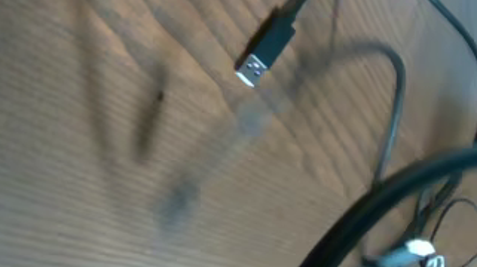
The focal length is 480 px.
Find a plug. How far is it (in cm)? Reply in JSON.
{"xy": [269, 40], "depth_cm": 26.3}
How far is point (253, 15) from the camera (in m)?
0.250
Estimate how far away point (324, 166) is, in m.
0.376
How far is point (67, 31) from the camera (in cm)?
18.1
